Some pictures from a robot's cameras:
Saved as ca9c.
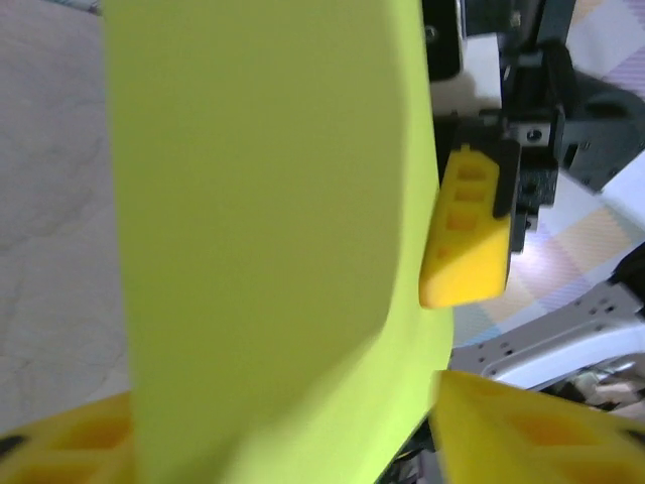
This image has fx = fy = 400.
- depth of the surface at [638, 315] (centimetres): 37.0
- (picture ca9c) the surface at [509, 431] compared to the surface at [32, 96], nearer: surface at [509, 431]
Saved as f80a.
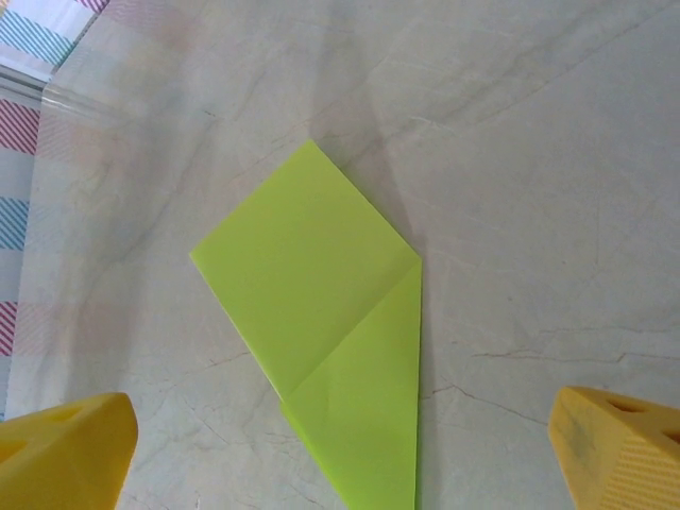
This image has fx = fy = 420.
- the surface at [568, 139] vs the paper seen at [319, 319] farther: paper seen at [319, 319]
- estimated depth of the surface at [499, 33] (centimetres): 17.6
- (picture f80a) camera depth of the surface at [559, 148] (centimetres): 15.5
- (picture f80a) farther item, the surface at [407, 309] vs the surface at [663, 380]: surface at [407, 309]
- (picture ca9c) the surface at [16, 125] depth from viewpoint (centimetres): 39.2
